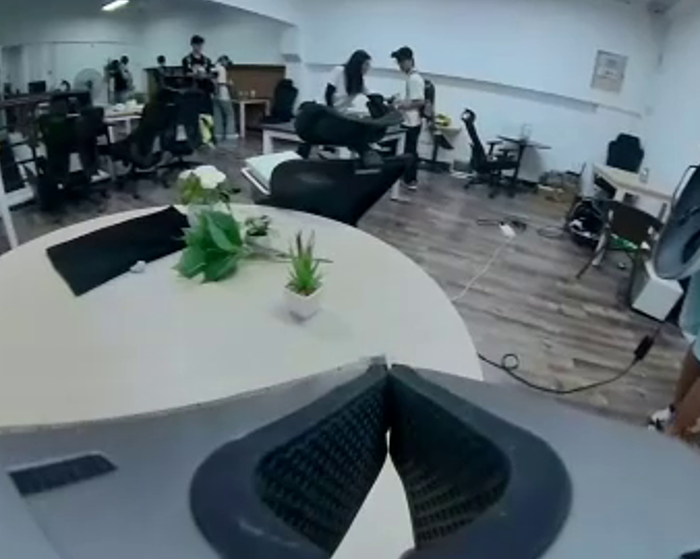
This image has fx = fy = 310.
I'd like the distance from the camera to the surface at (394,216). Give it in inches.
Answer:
About 113.1 inches from the camera.
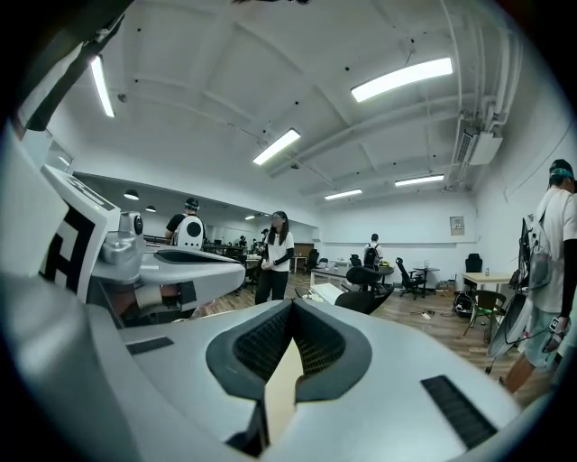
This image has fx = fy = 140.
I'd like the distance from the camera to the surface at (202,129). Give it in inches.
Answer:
About 92.4 inches from the camera.
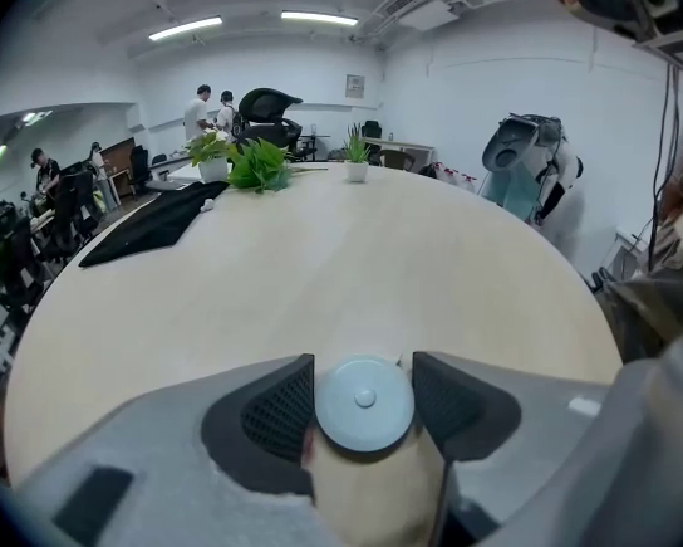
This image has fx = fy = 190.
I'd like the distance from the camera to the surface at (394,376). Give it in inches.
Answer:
About 3.4 inches from the camera.
